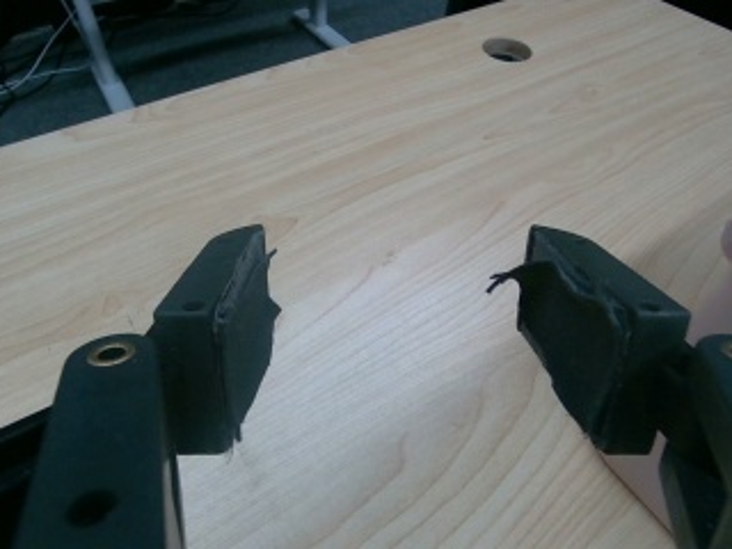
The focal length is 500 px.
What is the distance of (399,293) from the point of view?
299 mm

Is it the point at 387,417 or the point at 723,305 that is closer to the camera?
the point at 723,305

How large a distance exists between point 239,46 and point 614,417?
6.351ft

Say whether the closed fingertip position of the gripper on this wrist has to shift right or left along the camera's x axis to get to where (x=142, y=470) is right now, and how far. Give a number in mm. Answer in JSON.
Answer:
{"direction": "left", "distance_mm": 32}

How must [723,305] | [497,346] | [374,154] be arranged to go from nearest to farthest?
[723,305] < [497,346] < [374,154]

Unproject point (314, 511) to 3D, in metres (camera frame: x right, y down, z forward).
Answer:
(-0.023, 0.106, 0.221)

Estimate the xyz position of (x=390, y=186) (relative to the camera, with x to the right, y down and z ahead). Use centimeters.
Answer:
(1.7, -6.4, 35.9)

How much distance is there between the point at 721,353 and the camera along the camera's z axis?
0.230 ft

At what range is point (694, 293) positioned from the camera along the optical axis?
1.020 feet

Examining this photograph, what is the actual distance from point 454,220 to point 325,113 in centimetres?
15.3

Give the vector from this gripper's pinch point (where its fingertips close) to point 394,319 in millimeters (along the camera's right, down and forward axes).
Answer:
(8, 18, 174)

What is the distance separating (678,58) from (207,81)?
1454mm

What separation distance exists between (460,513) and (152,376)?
0.197m

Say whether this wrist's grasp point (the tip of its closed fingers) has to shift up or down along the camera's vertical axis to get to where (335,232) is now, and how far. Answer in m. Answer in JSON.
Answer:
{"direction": "up", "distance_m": 0.036}

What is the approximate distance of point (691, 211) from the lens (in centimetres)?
35.8

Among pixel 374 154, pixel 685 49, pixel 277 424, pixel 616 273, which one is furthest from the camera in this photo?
pixel 685 49

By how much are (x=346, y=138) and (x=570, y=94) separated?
21.6 centimetres

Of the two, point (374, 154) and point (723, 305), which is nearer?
point (723, 305)

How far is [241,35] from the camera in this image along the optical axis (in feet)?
5.938

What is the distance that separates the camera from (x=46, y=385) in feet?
0.825

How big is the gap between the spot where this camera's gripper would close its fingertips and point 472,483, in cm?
15.4

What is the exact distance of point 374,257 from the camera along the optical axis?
31.7cm

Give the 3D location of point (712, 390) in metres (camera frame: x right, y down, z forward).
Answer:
(0.046, 0.015, 0.066)

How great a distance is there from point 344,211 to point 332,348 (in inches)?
4.25

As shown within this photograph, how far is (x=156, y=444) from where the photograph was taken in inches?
2.18

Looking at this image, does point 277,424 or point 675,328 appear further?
point 277,424

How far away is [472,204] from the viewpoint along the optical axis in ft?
1.154
